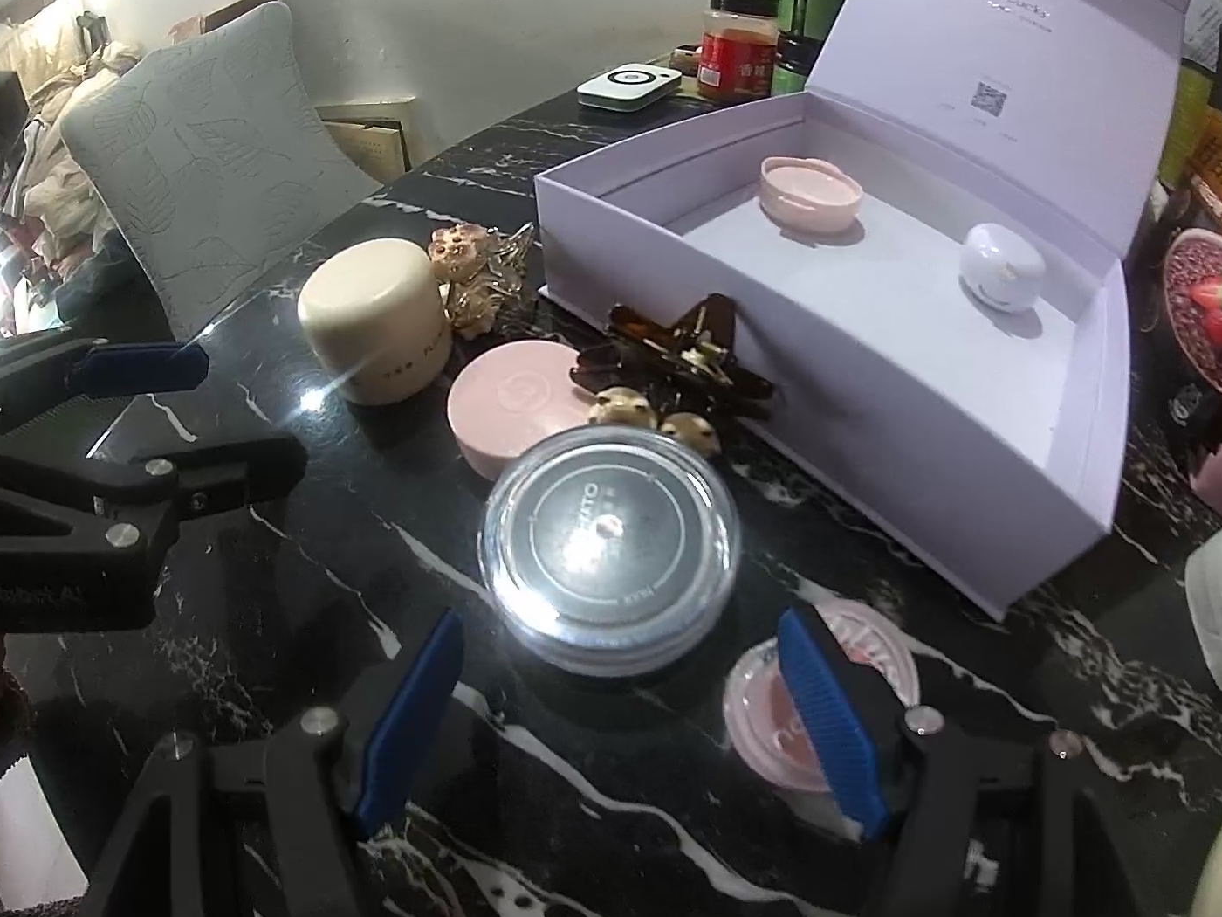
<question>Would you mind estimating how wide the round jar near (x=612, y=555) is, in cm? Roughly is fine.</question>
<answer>Roughly 6cm.</answer>
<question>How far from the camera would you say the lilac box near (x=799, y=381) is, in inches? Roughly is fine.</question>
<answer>Depth: 6in.</answer>
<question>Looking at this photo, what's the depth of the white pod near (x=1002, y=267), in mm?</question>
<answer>Maybe 201mm.</answer>
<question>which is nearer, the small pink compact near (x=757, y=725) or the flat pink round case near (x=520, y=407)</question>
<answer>Should be the small pink compact.</answer>
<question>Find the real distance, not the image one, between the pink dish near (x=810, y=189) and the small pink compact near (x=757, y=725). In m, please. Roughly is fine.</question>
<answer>I'd say 0.26m.</answer>
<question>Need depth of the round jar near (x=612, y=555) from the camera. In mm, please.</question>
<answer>The depth is 128mm.</answer>
